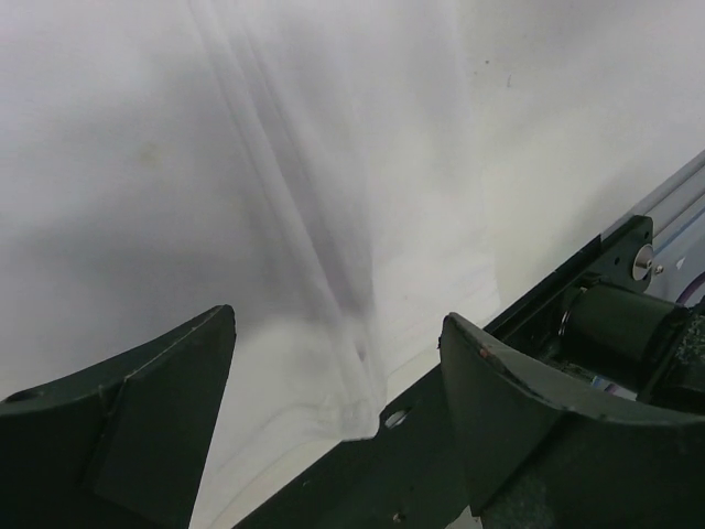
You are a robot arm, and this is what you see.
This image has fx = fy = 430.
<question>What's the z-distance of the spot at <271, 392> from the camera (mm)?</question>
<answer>around 199 mm</answer>
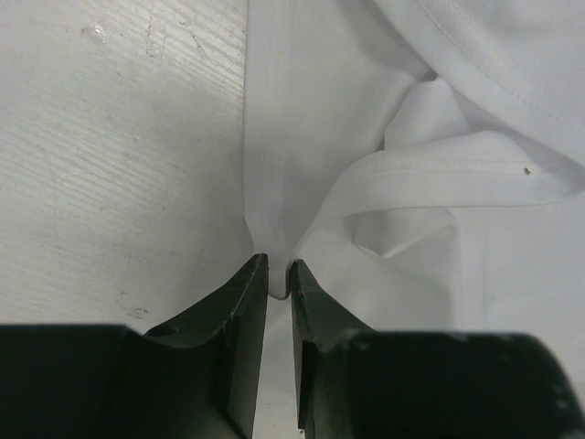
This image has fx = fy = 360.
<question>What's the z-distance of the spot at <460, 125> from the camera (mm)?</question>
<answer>around 164 mm</answer>
